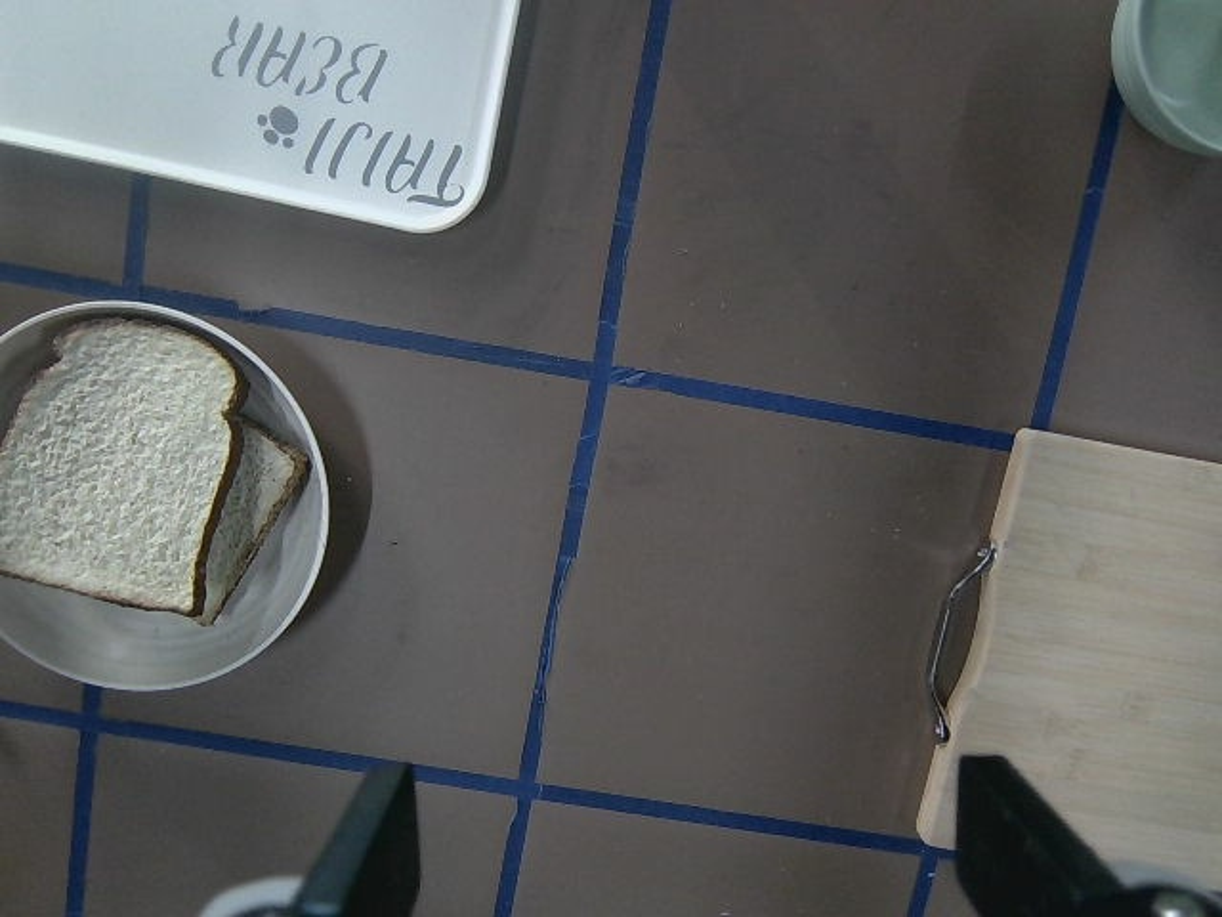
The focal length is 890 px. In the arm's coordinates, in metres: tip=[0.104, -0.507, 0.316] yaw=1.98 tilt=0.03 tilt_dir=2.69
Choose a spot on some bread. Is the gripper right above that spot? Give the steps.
Bread: pixel (121, 449)
Going straight down, the gripper lands at: (625, 511)
Offset right in the image ≈ -0.249 m
Offset up in the image ≈ 0.042 m
Image right, in the arm's axes = (cos(yaw), sin(yaw)) = (cos(1.98), sin(1.98)) = (-0.398, 0.917)
Image up, in the arm's axes = (-sin(yaw), cos(yaw)) = (-0.917, -0.398)
Move = offset right · image right + offset up · image up = -0.249 · (-0.398, 0.917) + 0.042 · (-0.917, -0.398) = (0.061, -0.245) m
Goal = tip + move = (0.104, -0.507) + (0.061, -0.245) = (0.165, -0.752) m
Length of the move = √(0.061² + (-0.245)²) = 0.252 m
Lined up (within 0.02 m)? 0.252 ≥ 0.02, so no
